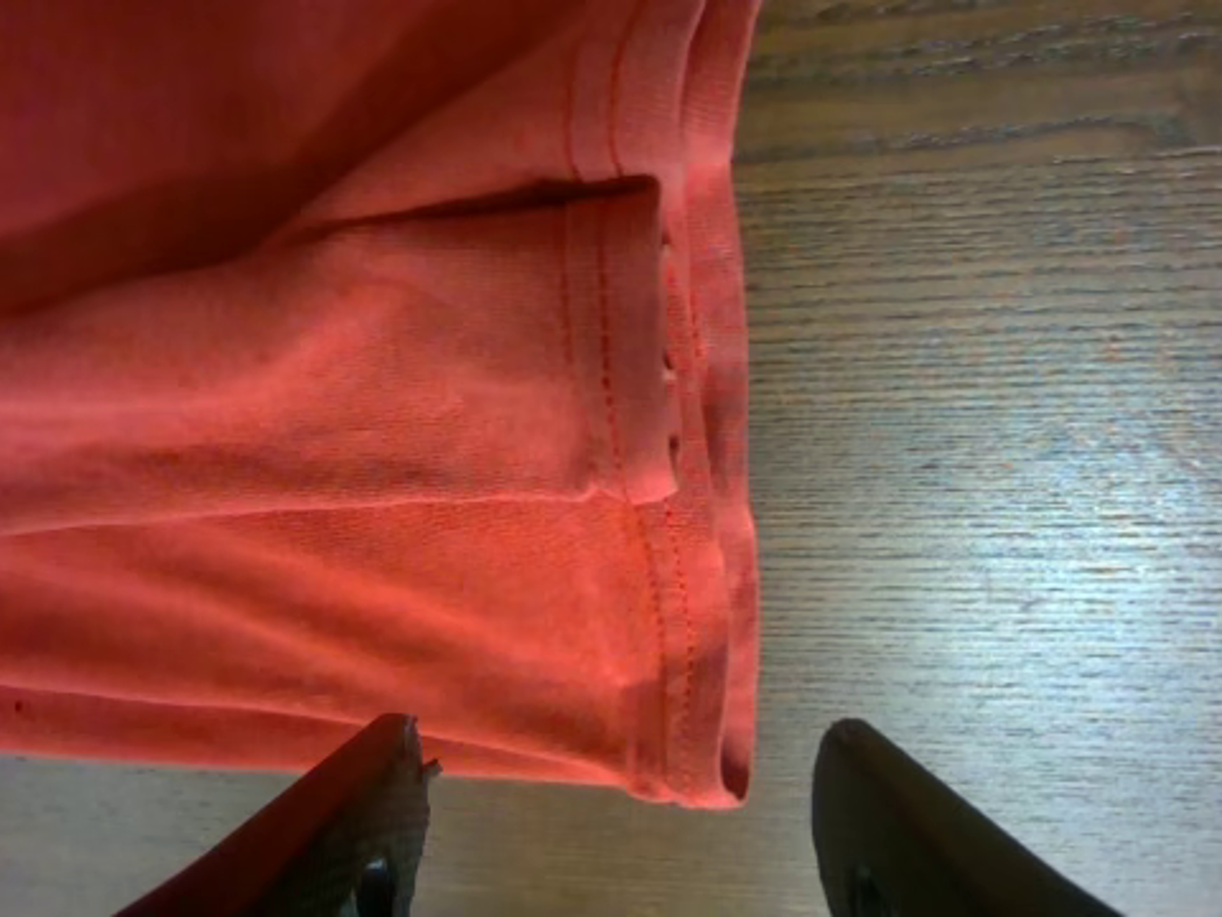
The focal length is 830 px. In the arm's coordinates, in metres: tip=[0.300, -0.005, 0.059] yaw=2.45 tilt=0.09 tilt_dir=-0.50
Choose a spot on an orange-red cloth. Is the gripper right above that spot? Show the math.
Orange-red cloth: at (278, 314)
Where the gripper would land: (650, 506)
Offset right in the image ≈ -0.058 m
Offset up in the image ≈ 0.036 m
Image right, in the arm's axes = (cos(yaw), sin(yaw)) = (cos(2.45), sin(2.45)) = (-0.770, 0.638)
Image up, in the arm's axes = (-sin(yaw), cos(yaw)) = (-0.638, -0.770)
Move = offset right · image right + offset up · image up = -0.058 · (-0.770, 0.638) + 0.036 · (-0.638, -0.770) = (0.022, -0.065) m
New position = tip + move = (0.300, -0.005) + (0.022, -0.065) = (0.322, -0.070) m
Distance to move = √(0.022² + (-0.065)²) = 0.069 m
Lined up (within 0.02 m)? 0.069 ≥ 0.02, so no
